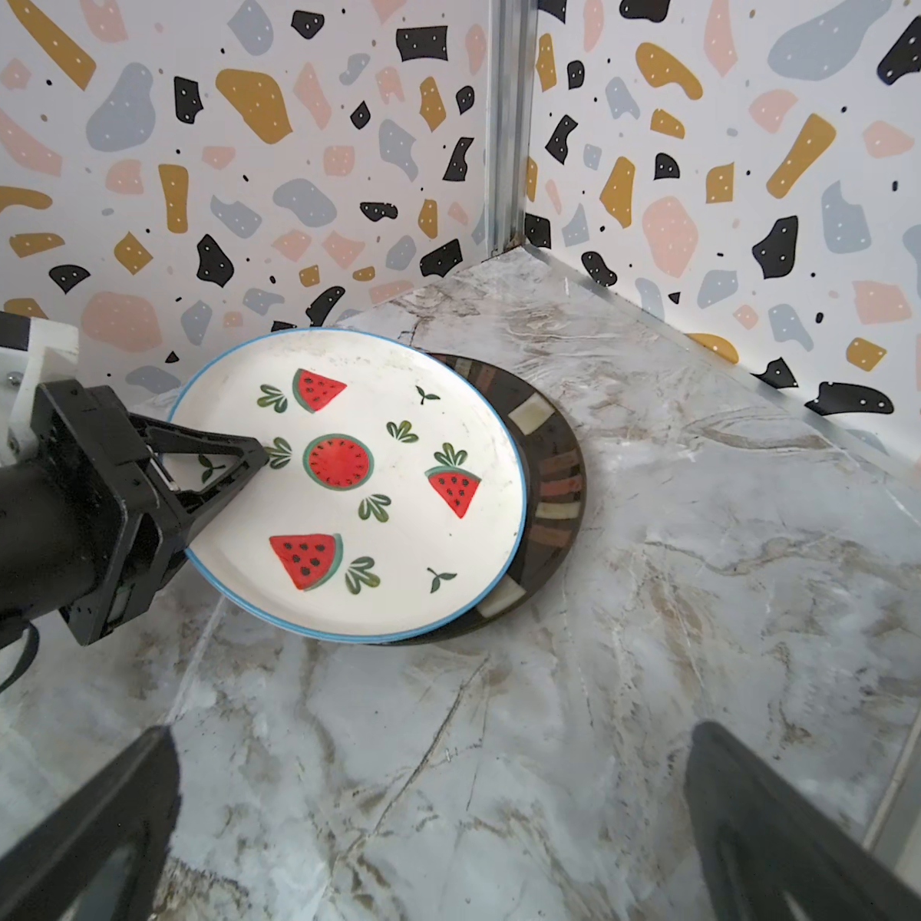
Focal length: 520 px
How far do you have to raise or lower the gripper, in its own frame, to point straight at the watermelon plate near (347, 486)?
Move the gripper 6.4 cm down.
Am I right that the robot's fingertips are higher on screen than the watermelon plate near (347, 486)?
No.
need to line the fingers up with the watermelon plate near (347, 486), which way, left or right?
left
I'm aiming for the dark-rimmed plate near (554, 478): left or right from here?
Pretty sure it's right.
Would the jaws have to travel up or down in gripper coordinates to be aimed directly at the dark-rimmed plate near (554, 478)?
Go down.
